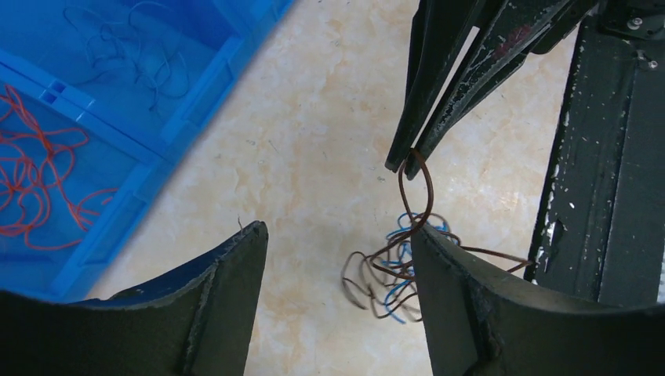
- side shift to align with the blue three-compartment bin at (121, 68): 9.8 inches to the left.
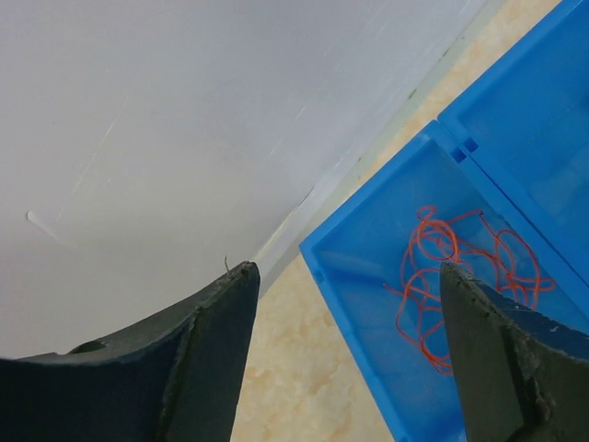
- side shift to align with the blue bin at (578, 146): 7.6 inches to the right.
